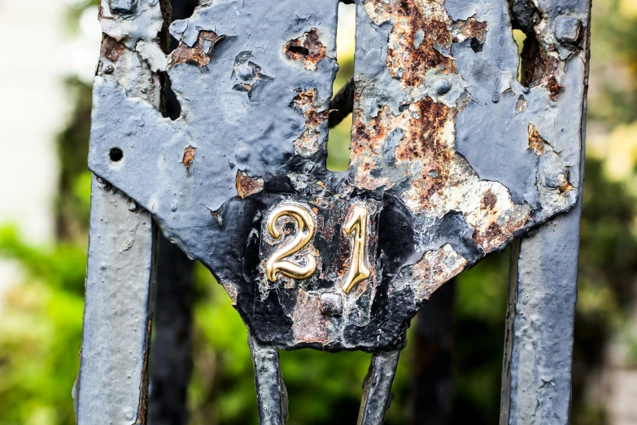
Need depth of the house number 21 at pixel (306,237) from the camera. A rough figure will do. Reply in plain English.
From the lens, the house number 21 at pixel (306,237) is about 52 cm away.
